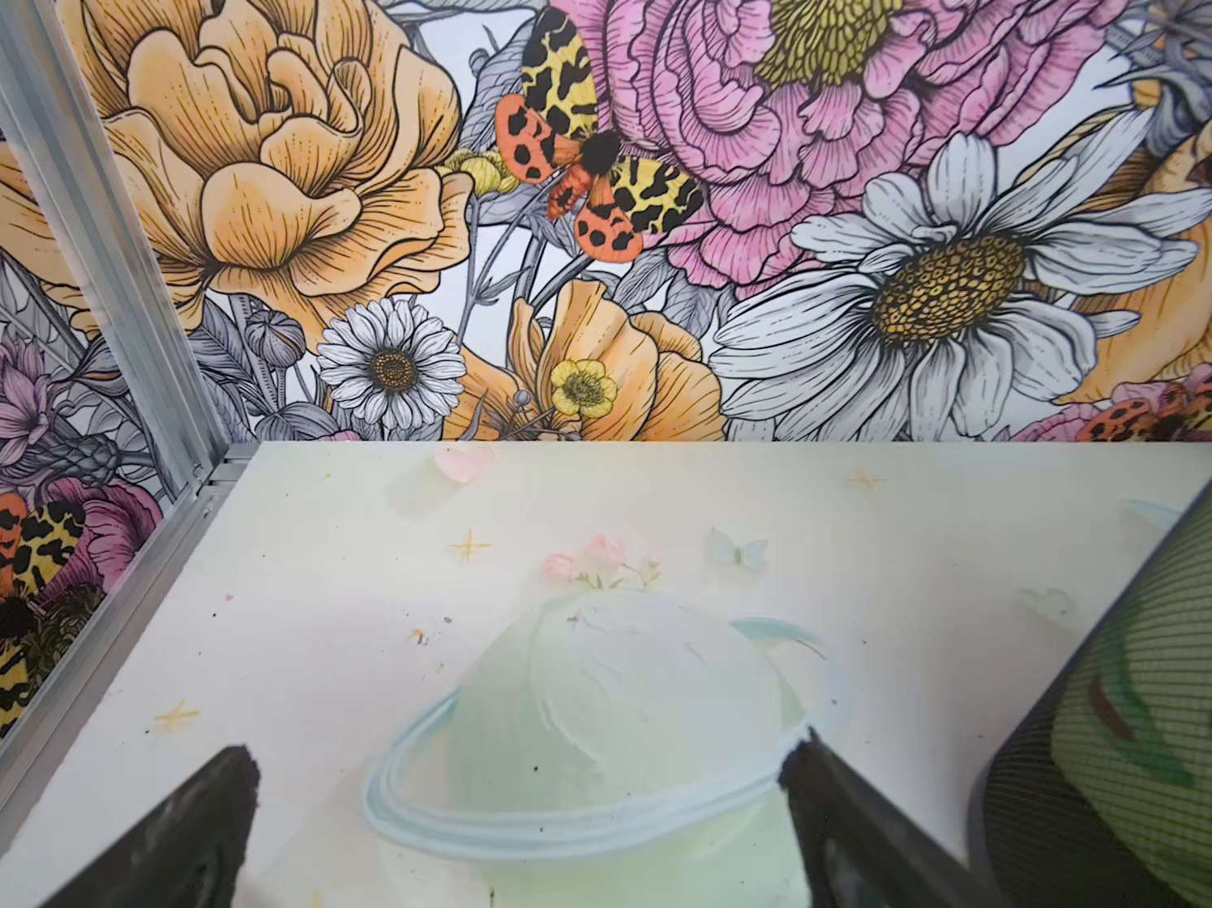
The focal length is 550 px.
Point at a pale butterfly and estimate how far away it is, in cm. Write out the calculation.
Position in the image: (726, 552)
Endpoints: (706, 543), (764, 556)
Size in pixels = √((764 − 706)² + (556 − 543)²) = 59 px
Real size ≈ 4.1 cm
Distance = focal length × real size / size in pixels = 550 × 4.1 / 59 = 38.2 cm
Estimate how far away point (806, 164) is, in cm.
37.0
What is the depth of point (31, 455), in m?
0.33
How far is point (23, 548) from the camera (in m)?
0.32
